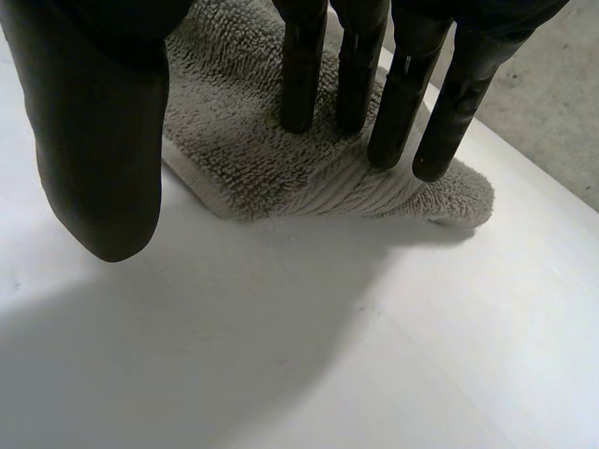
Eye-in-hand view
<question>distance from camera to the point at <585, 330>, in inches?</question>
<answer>8.8 in.</answer>
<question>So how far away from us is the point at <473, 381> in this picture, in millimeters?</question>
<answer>159 mm.</answer>
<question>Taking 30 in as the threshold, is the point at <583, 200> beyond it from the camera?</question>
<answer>No.</answer>
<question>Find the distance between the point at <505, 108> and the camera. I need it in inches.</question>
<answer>22.4 in.</answer>
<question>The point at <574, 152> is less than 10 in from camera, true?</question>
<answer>No.</answer>
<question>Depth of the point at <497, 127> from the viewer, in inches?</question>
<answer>22.9 in.</answer>
